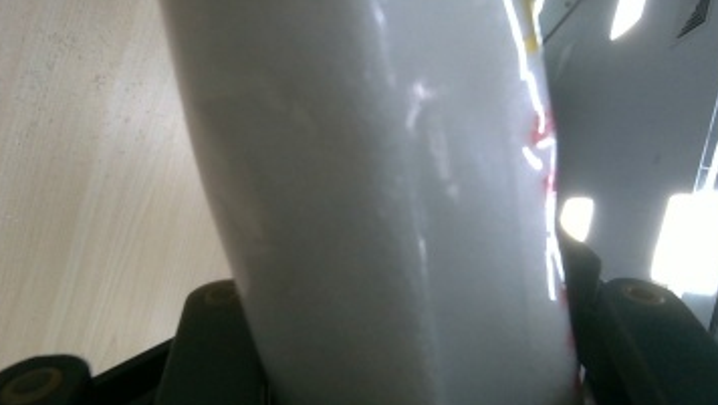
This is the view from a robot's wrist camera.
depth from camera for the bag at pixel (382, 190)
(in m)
around 0.057 m

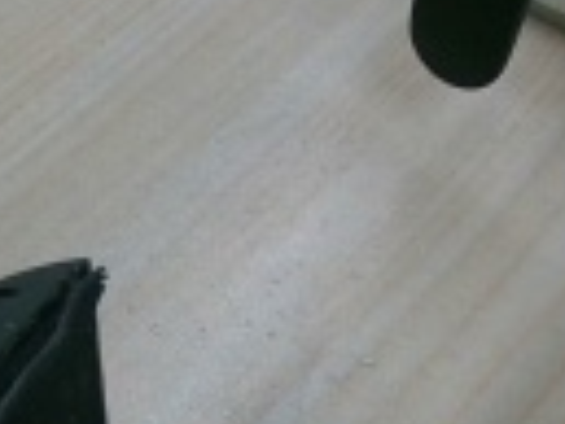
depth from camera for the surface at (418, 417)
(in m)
around 0.129 m

